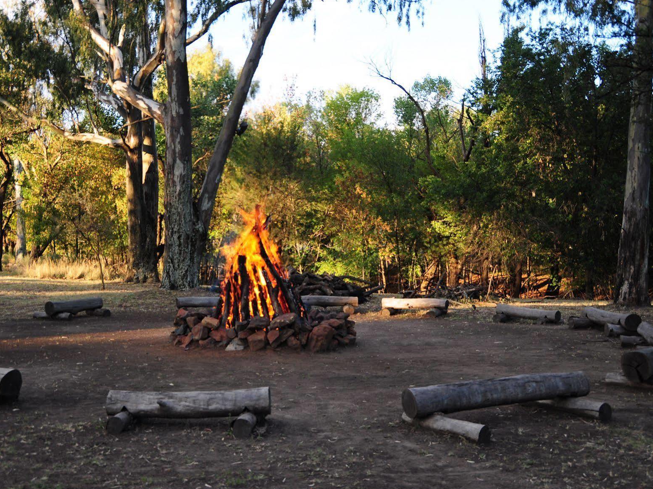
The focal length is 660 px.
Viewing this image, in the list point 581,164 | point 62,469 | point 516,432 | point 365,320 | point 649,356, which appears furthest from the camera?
point 581,164

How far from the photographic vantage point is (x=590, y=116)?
68.3ft

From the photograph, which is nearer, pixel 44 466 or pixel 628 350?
pixel 44 466

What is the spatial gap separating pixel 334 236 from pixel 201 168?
9.33m

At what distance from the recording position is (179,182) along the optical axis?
19.1 metres

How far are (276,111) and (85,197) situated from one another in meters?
14.3

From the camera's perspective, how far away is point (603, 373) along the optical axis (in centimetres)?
835

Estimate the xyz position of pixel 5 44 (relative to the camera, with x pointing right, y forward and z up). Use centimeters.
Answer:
(-1185, 2408, 737)

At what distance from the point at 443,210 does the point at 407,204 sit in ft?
7.00

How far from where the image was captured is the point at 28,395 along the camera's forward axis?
6.90 meters

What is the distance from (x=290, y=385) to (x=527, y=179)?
16.3 meters

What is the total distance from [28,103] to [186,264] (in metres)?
13.5

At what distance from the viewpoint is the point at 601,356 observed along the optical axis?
955cm

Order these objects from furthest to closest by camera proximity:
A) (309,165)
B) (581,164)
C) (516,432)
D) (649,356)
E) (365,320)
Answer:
(309,165) > (581,164) > (365,320) > (649,356) > (516,432)

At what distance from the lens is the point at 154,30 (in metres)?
23.7

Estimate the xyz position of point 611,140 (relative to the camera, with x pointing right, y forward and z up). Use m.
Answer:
(8.89, 21.02, 3.26)

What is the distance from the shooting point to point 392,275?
89.5 ft

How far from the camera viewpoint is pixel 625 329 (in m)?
10.9

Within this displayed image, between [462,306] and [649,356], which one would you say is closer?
[649,356]

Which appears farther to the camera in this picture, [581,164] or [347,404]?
[581,164]

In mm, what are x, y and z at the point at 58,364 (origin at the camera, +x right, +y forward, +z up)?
(-3532, 8660, -1590)

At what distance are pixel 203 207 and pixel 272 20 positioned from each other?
6060 mm

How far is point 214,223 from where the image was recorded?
117 feet
